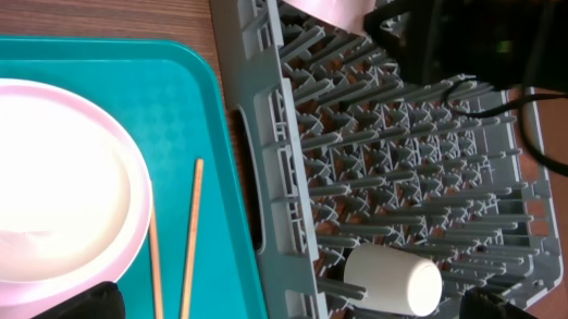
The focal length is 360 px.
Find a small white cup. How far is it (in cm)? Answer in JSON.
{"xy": [398, 277], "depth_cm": 35.5}
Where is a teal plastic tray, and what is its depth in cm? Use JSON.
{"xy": [145, 78], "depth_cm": 33.9}
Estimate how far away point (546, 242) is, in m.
0.575
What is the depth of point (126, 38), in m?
0.319
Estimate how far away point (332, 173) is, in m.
0.438
